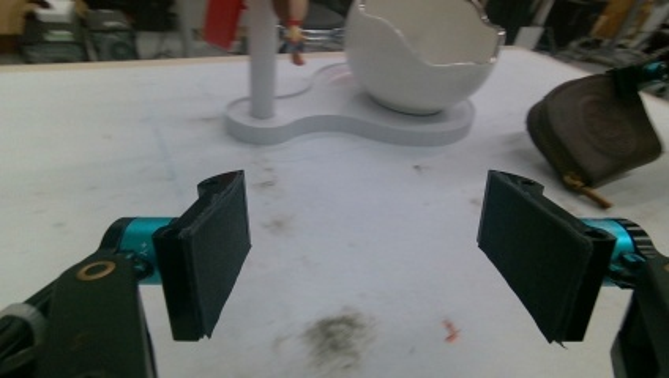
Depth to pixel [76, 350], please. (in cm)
roughly 5 centimeters
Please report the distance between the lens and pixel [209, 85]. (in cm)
roughly 34 centimeters
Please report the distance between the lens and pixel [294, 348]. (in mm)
roughly 146 millimeters
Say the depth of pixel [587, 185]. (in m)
roughly 0.28 meters
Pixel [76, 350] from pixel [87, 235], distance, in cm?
roughly 16 centimeters
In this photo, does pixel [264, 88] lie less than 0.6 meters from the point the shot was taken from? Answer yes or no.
yes
